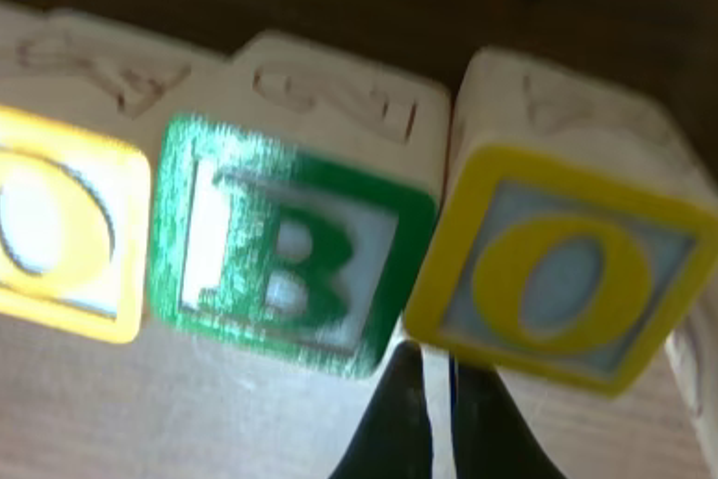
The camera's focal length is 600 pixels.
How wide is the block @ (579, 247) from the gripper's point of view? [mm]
Close to 30 millimetres.
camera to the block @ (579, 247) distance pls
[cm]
The block @ (579, 247) sits about 6.5 centimetres away.
